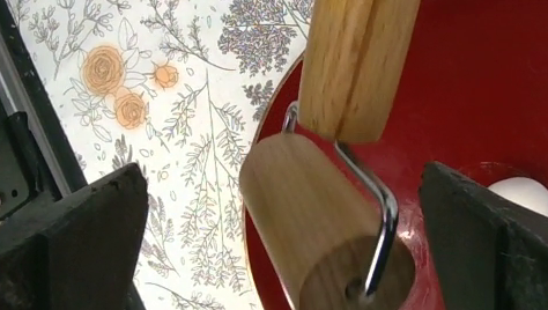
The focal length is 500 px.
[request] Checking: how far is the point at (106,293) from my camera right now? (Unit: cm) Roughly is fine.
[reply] Around 12 cm
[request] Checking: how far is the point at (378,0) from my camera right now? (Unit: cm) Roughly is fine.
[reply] Around 10 cm
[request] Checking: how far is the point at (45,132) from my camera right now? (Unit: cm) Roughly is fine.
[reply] Around 41 cm
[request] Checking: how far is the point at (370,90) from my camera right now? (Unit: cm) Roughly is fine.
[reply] Around 11 cm
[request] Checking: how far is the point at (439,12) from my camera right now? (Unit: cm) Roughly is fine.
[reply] Around 31 cm
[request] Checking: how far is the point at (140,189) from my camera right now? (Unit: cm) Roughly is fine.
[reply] Around 14 cm
